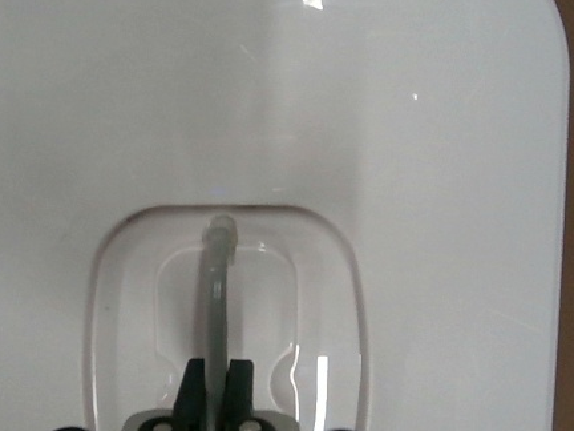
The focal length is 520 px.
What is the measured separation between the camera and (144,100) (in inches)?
6.86

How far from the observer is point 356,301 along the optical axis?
19.1cm

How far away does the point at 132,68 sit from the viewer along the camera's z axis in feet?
0.56

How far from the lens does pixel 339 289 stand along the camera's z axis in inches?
7.52

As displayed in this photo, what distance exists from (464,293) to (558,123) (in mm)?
70

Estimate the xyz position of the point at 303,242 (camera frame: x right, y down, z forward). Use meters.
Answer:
(0.006, 0.010, 0.189)

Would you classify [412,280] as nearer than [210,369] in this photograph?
No

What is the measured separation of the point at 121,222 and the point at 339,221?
0.08m

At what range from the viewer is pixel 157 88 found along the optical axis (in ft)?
0.57

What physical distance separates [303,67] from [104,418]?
0.480 feet

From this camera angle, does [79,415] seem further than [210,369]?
Yes

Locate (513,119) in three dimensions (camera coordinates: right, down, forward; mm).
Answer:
(81, -35, 189)

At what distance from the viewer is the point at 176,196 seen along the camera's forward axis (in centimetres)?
18.0

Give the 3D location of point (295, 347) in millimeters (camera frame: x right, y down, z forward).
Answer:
(3, 49, 192)

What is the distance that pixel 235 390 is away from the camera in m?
0.14

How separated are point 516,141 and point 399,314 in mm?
75

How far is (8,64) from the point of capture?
166 mm

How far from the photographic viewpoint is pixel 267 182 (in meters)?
0.18

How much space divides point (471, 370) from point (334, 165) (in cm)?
9.3

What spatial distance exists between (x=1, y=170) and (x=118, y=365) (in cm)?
8.1
